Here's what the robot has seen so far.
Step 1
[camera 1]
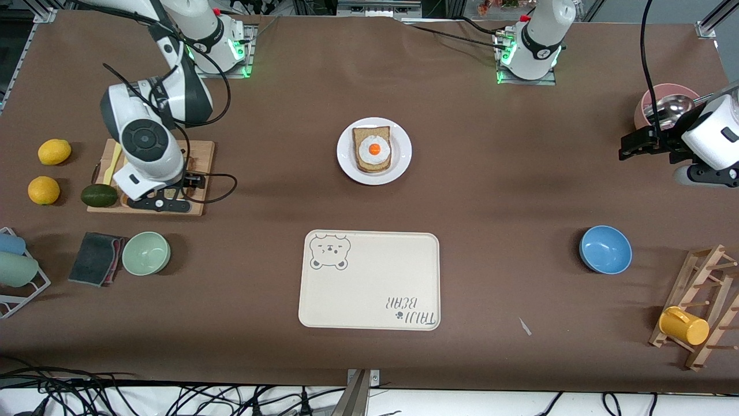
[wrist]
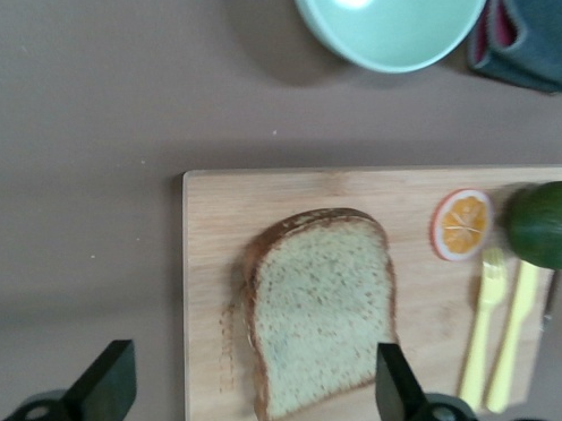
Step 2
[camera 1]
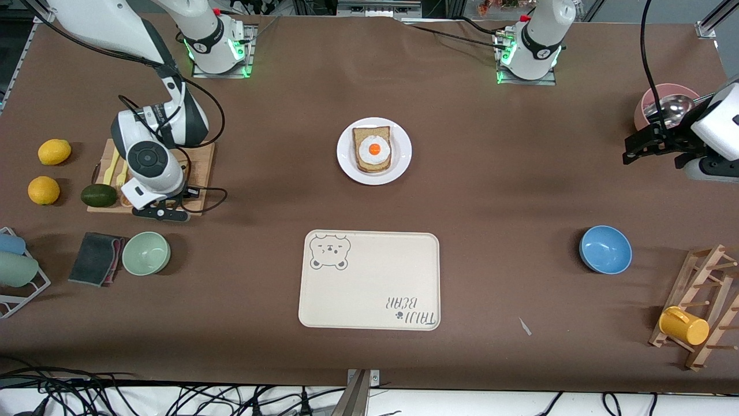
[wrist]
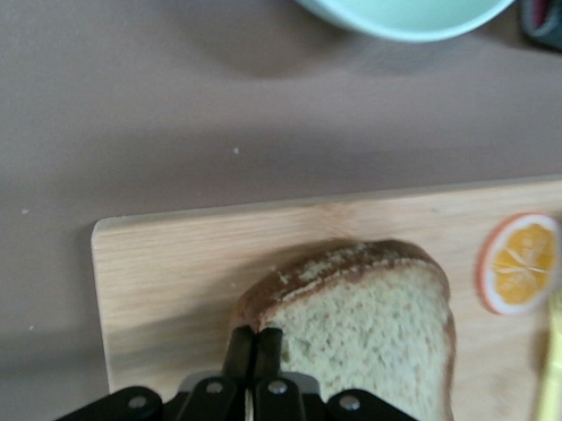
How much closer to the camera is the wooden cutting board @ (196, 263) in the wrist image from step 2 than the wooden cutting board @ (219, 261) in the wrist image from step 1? 104 mm
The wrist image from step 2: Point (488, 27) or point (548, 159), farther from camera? point (548, 159)
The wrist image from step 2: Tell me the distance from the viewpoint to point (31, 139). 161 mm
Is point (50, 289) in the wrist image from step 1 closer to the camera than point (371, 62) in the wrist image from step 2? no
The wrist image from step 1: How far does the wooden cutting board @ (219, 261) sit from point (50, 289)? 101 mm
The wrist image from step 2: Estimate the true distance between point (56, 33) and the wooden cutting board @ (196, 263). 100 mm
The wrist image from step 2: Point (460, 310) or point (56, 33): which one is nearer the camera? point (56, 33)
